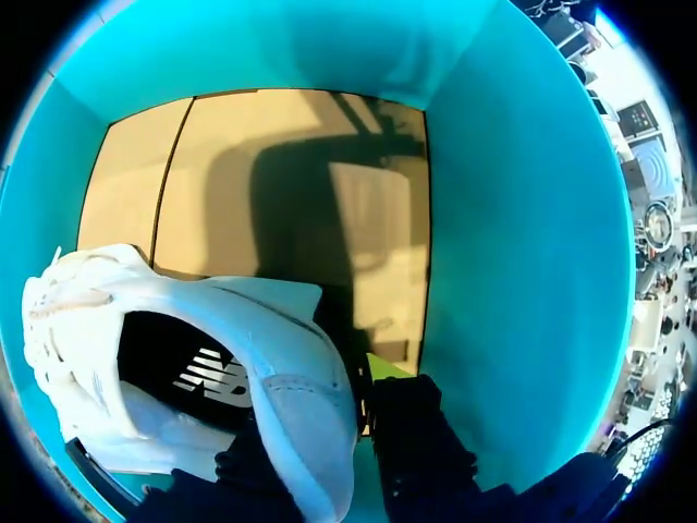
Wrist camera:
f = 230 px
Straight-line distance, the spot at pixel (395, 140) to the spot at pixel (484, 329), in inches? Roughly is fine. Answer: 6 inches.
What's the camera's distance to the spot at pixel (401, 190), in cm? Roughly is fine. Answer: 16 centimetres.
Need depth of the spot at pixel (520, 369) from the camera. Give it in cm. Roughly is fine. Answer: 7 centimetres.
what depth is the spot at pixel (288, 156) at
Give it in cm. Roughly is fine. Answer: 15 centimetres.
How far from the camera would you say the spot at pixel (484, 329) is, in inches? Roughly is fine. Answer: 4 inches.
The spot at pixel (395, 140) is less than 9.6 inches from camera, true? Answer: Yes.
